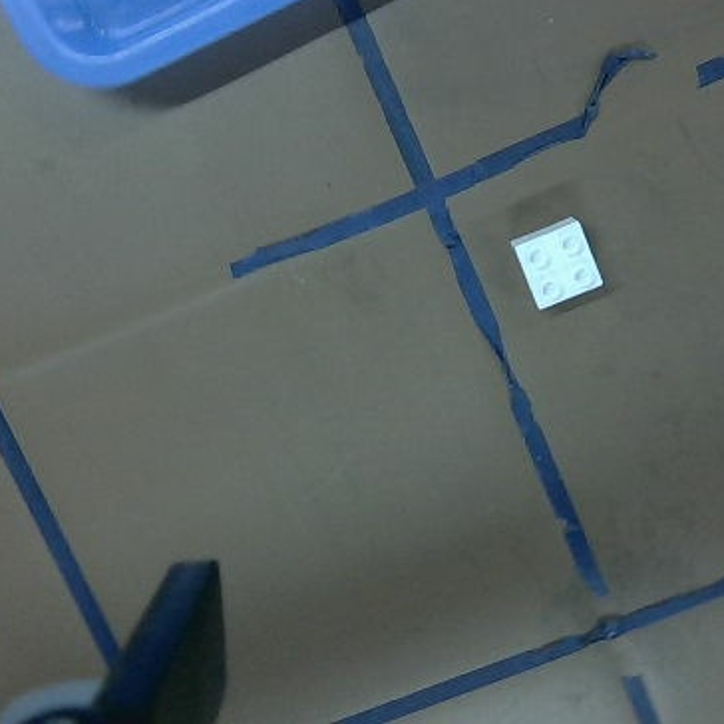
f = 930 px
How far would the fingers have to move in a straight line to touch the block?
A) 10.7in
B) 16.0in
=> A)
